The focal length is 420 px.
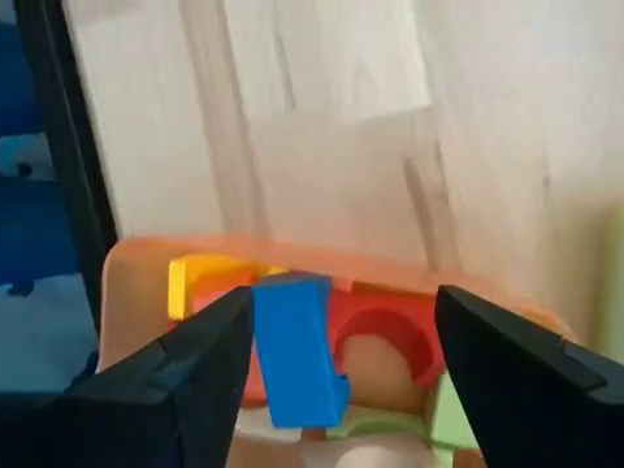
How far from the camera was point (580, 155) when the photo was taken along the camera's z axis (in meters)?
0.195

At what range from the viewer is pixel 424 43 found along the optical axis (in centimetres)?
20.2

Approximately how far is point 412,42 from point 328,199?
8.7 cm

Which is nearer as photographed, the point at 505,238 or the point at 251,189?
the point at 505,238

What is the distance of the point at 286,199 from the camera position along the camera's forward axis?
22.7 cm

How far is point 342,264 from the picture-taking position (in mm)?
213

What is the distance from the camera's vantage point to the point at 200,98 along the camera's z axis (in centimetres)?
22.9

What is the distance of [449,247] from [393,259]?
2.8cm

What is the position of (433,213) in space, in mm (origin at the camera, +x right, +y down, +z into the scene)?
(61, -10, 212)

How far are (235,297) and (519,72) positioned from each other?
17.6 cm

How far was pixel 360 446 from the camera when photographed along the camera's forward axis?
0.641 feet

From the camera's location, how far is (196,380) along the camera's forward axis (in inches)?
2.49

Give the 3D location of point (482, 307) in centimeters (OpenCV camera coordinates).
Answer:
(3.6, 1.5, 8.9)

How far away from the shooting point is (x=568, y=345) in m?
0.070

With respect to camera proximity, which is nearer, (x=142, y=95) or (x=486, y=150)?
(x=486, y=150)

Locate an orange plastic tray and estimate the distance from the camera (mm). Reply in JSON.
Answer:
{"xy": [138, 260], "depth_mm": 186}

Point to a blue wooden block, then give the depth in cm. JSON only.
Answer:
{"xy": [293, 345], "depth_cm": 17.2}

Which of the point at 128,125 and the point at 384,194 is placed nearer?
the point at 384,194

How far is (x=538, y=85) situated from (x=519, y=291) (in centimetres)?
9.9
